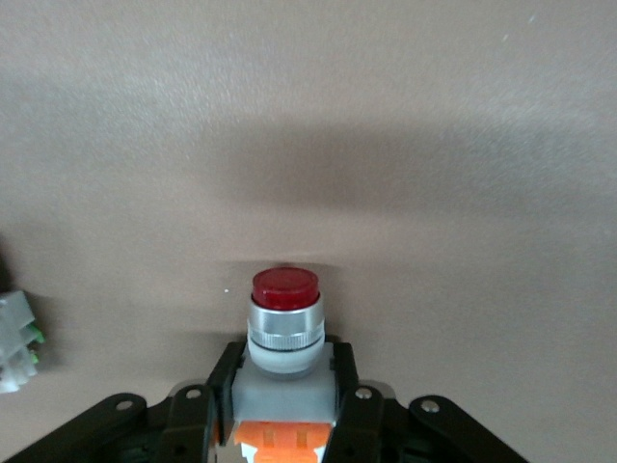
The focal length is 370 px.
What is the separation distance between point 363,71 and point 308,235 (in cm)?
6.3

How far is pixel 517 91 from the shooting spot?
0.133m

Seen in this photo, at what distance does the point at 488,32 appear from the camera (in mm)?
128

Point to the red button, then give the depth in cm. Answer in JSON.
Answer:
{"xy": [284, 318], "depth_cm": 12.3}

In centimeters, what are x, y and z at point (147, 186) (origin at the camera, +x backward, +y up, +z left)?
(-14.0, 1.8, 6.2)

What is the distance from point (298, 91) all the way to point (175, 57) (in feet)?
0.143

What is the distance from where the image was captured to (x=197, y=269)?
0.149 m

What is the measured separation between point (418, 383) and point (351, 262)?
0.066 m

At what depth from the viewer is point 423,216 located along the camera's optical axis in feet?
0.476

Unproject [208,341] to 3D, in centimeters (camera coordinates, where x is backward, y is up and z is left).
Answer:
(-15.9, -4.5, 4.4)

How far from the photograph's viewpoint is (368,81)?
0.431 feet

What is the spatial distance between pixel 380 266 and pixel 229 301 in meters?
0.063

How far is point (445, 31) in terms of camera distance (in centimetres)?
12.7

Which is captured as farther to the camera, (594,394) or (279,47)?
(594,394)

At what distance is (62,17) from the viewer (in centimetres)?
12.4

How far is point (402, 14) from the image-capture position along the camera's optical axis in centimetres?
12.6

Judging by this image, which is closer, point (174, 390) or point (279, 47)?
point (279, 47)

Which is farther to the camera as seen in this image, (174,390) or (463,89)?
(174,390)
